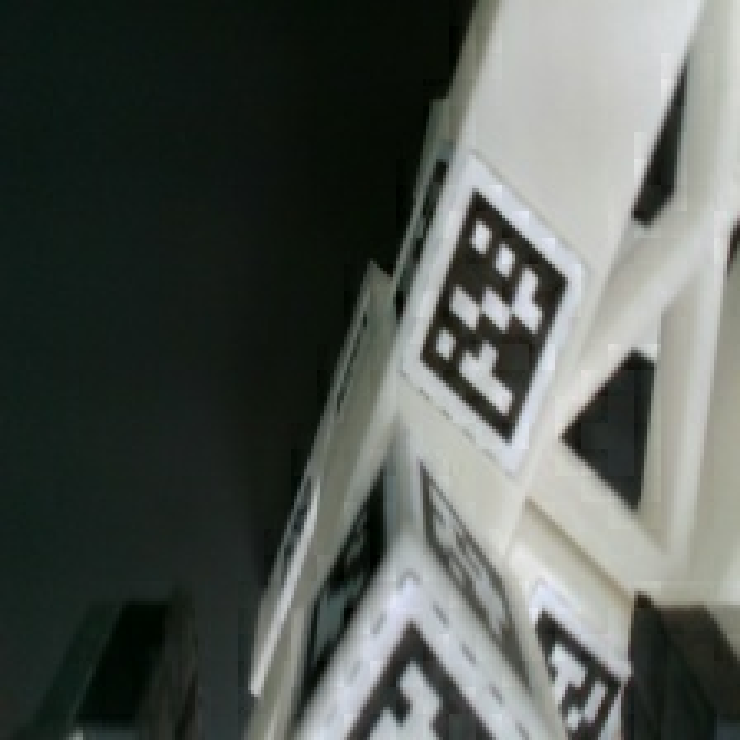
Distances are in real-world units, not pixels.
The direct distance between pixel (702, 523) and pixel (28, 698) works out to 246 mm.
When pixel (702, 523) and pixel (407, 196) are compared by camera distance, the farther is pixel (407, 196).
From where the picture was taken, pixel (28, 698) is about 217 mm away.
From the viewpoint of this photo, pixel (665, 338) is 114 mm away.
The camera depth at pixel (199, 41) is 181 mm.
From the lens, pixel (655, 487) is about 115 mm away.
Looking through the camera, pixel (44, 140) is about 184 mm away.
